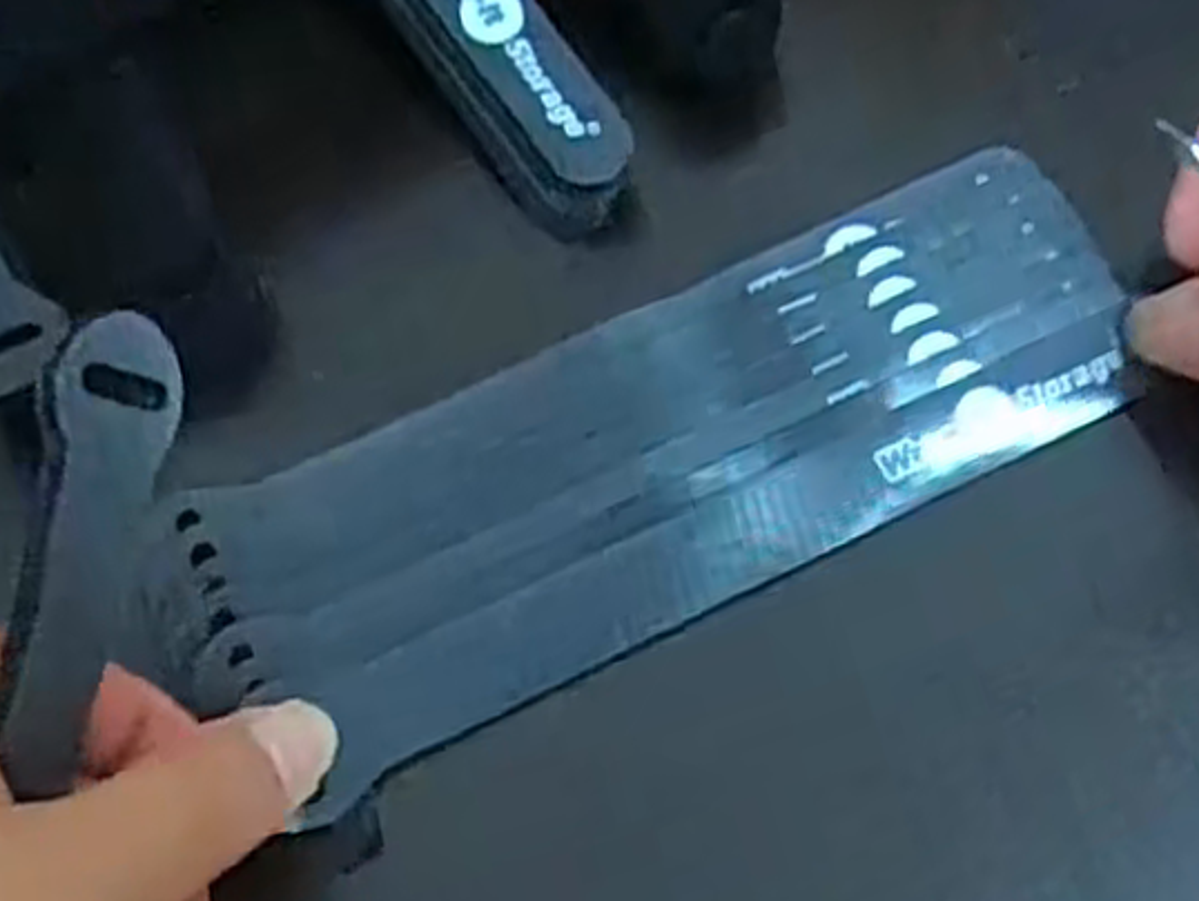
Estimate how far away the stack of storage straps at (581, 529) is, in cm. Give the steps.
Opposite edges: (186, 698), (1089, 228)
True size: about 20.7 cm
Size in pixels = sqrt((1089 - 186)^2 + (698 - 228)^2) = 1018 px
Focal length: about 1550 px
Distance from the camera = focal length * true size / size in pixels = 1550 * 20.7 / 1018 = 31.5 cm
